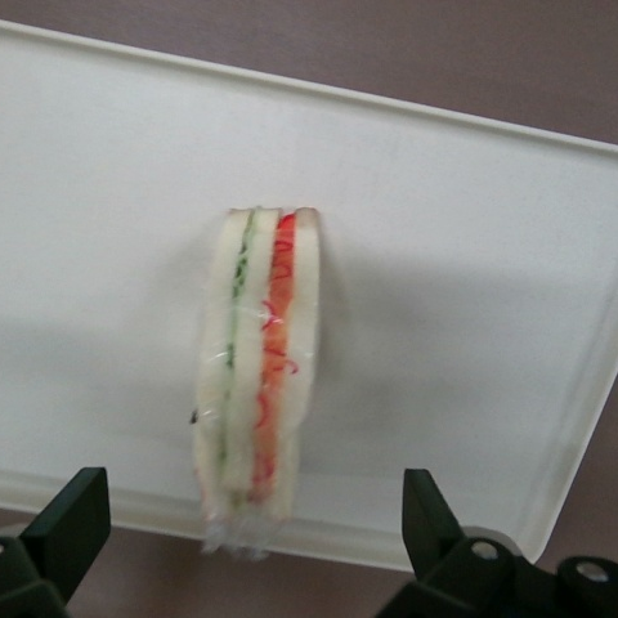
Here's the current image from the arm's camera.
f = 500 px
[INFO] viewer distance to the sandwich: 20 centimeters
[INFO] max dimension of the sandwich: 16 centimeters
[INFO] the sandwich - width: 5 centimeters
